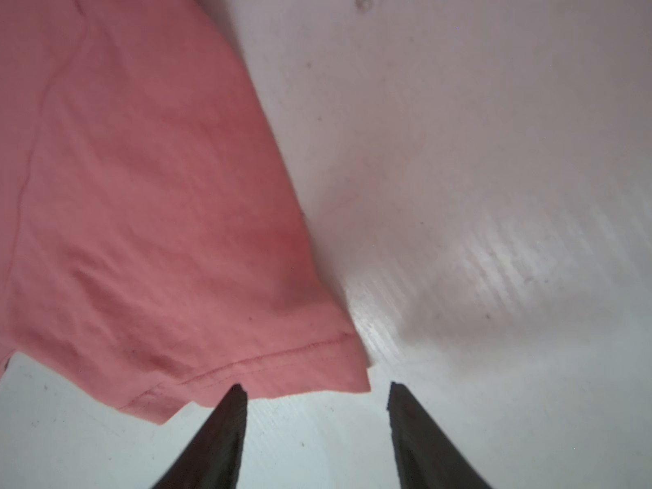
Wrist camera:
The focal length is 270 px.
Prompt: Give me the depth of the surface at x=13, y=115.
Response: It's 0.127 meters away.

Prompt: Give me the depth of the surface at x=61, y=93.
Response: It's 0.117 meters away.

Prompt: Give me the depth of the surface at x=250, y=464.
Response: It's 0.159 meters away.

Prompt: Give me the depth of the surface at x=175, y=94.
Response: It's 0.105 meters away.

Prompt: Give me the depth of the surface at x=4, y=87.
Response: It's 0.124 meters away.

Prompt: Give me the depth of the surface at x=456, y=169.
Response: It's 0.091 meters away.

